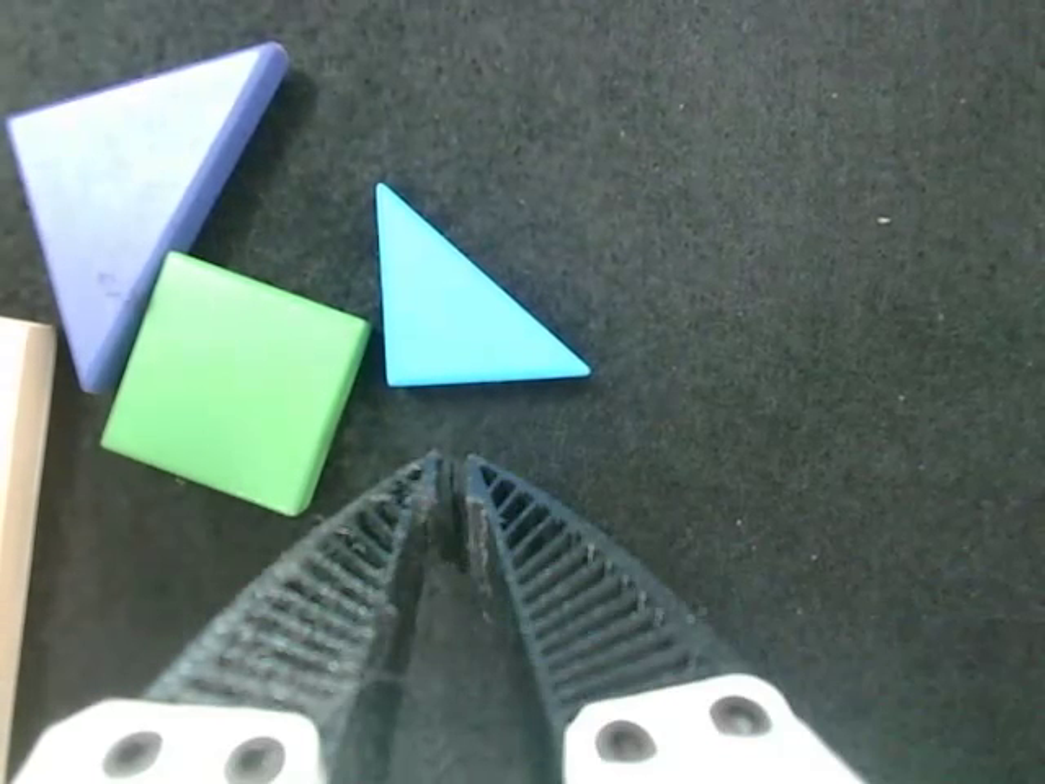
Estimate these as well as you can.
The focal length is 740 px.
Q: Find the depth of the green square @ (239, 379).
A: Approx. 13.0 cm
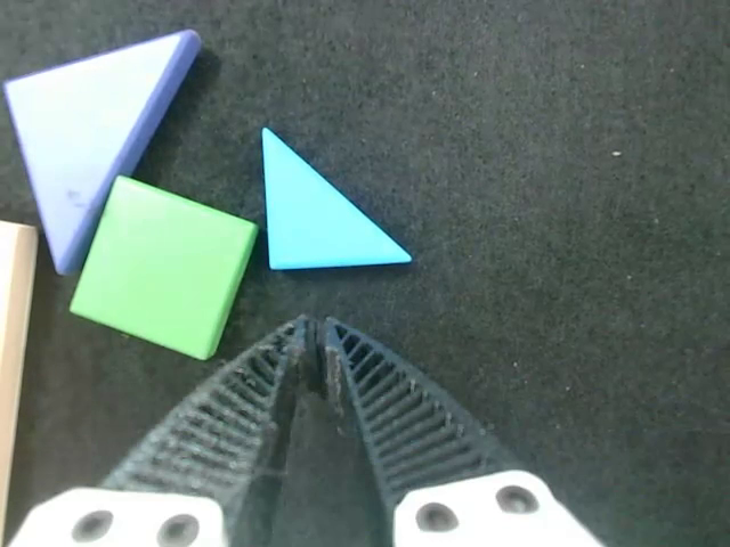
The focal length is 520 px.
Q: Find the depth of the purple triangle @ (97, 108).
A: Approx. 12.9 cm
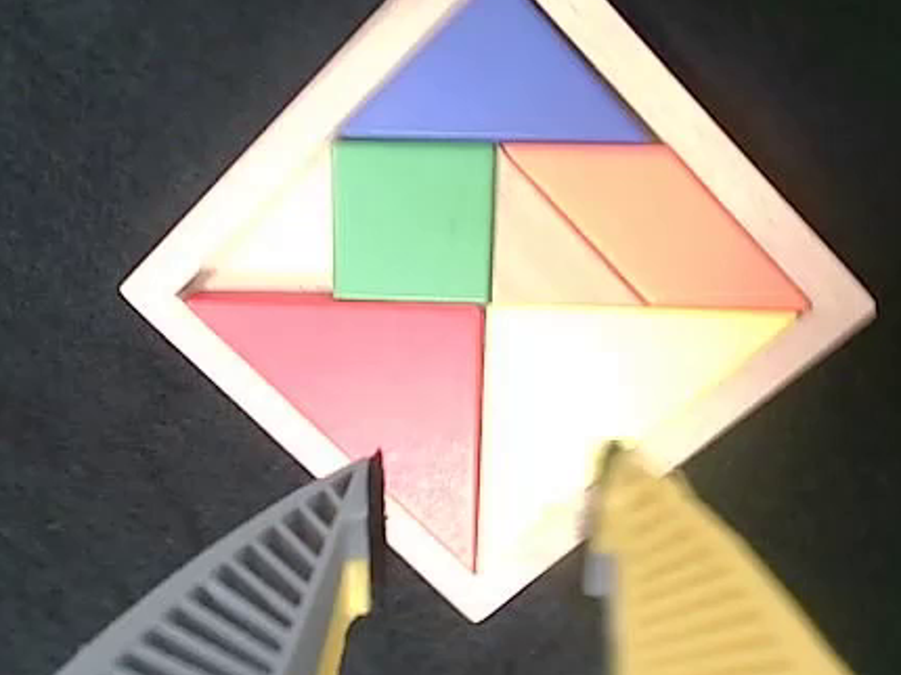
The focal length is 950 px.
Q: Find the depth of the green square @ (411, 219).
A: Approx. 21.1 cm
